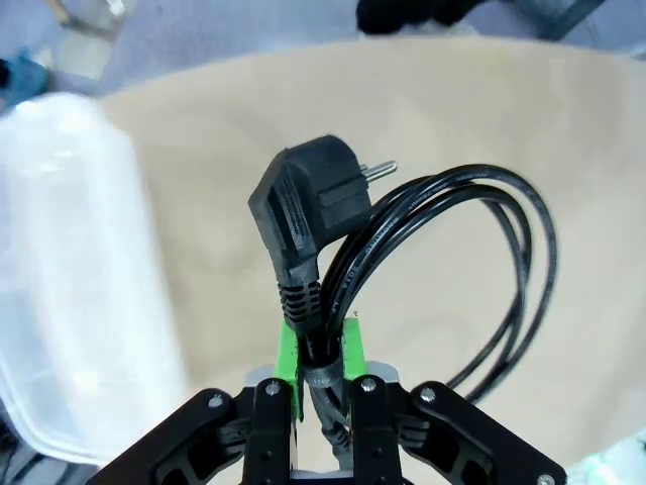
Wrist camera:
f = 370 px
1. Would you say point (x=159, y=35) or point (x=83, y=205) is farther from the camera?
Point (x=159, y=35) is farther.
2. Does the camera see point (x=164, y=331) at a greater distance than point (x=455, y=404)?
Yep.
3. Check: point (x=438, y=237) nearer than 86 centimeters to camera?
Yep.
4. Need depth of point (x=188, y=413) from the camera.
Maybe 9.3 centimeters.
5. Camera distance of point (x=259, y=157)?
Around 33.8 centimeters.
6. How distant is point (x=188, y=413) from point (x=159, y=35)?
It comes to 146.3 centimeters.
